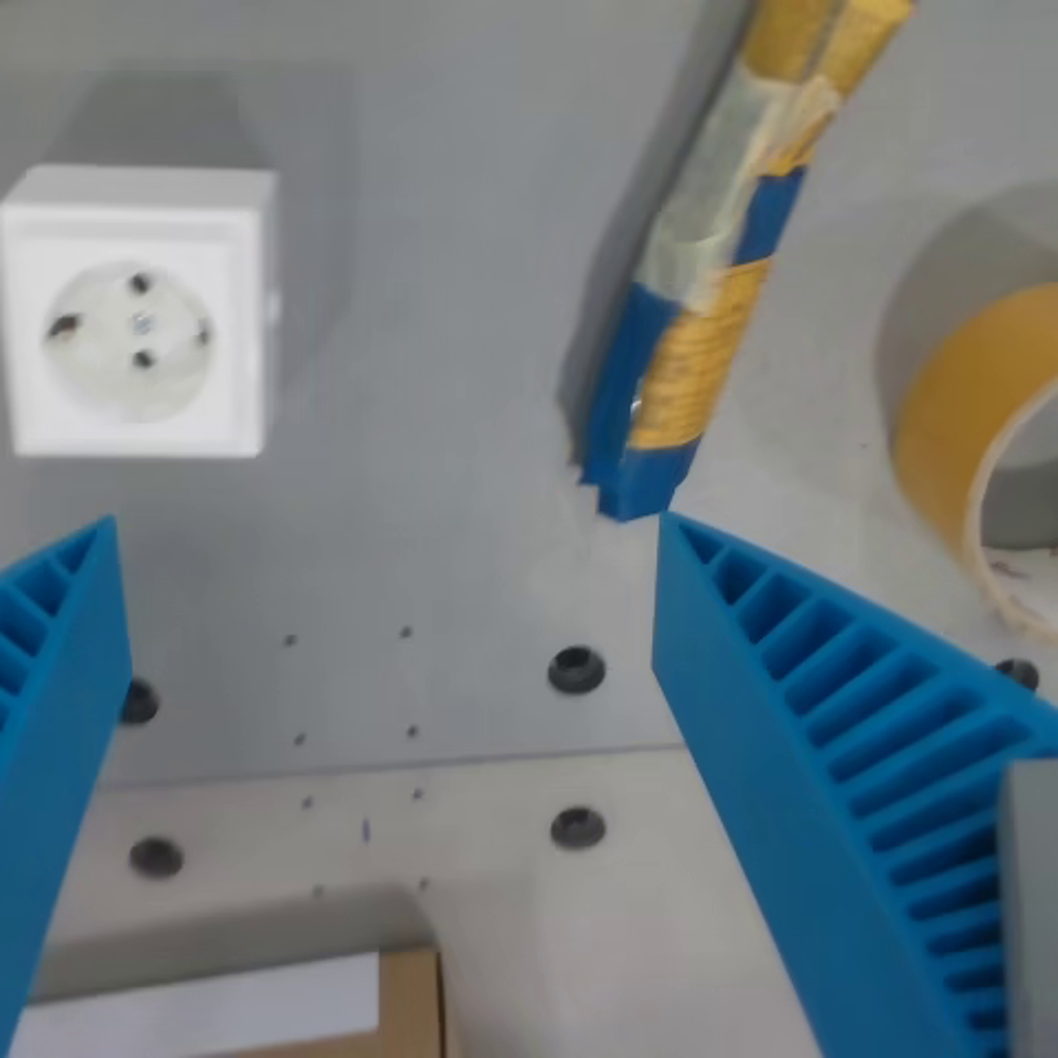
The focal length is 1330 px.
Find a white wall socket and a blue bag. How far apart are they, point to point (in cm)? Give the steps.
White wall socket: pixel (139, 340), depth ≈ 33.6 cm
Blue bag: pixel (695, 289), depth ≈ 32.8 cm
Offset across the image ≈ 13.8 cm
Depth offset = 33.6 - 32.8 = 0.8 cm
Total distance = √(offset across the image² + depth offset²) = √(13.8² + 0.8²) = 13.8 cm
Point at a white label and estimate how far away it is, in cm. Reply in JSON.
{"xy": [247, 1003], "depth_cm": 45.2}
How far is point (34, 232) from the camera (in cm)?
31.0
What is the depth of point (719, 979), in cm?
47.1
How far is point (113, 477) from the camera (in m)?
0.388
